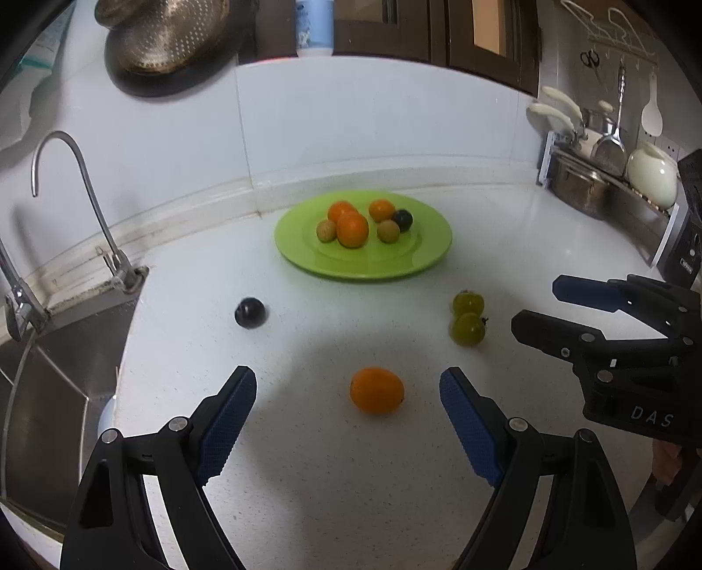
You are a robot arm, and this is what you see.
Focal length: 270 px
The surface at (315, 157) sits 392 mm from the camera.
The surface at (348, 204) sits 324 mm from the camera.
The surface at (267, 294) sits 264 mm from the camera.
